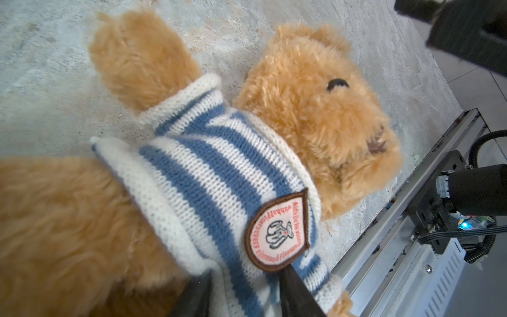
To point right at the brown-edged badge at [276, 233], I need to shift 1.5 centimetres to the right and 2.7 centimetres up.
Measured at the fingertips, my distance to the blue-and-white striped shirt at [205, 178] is 5.4 centimetres.
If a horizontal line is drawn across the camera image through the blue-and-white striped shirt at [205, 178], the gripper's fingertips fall below it.
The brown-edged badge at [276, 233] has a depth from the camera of 8.1 centimetres.
